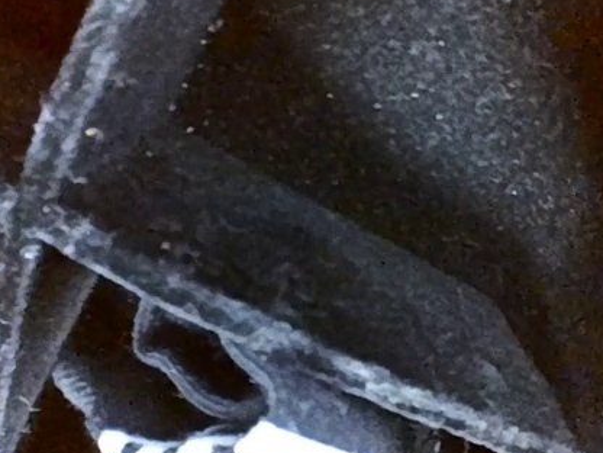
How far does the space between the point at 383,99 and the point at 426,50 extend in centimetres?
1.3

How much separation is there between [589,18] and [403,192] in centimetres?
5.7

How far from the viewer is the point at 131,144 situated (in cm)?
6.8

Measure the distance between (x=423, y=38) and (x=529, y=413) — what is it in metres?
0.070

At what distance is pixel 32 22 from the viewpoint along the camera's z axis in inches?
3.39

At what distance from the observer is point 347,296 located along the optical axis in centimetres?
6.8

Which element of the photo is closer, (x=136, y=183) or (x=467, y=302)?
(x=136, y=183)

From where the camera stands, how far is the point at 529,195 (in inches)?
4.06

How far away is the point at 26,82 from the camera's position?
0.070 meters

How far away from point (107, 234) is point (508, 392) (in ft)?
0.198

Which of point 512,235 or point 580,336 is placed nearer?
point 580,336

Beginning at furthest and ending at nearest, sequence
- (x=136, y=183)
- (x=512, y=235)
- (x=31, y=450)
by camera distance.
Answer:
(x=512, y=235) > (x=31, y=450) > (x=136, y=183)

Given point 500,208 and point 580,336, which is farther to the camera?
point 500,208

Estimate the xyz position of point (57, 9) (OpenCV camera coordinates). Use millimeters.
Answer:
(-50, -44, 86)

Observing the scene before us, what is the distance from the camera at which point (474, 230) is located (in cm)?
10.6

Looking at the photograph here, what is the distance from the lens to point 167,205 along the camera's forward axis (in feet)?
0.202

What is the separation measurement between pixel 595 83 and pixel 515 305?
5.4 cm

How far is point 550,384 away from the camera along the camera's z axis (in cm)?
8.1

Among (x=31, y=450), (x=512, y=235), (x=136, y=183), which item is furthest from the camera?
(x=512, y=235)

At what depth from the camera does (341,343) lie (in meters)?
0.056

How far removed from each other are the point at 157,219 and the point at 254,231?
17 mm

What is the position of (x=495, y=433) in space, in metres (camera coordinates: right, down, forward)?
(0.026, 0.028, 0.059)

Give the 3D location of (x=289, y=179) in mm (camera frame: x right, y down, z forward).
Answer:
(-3, -10, 102)
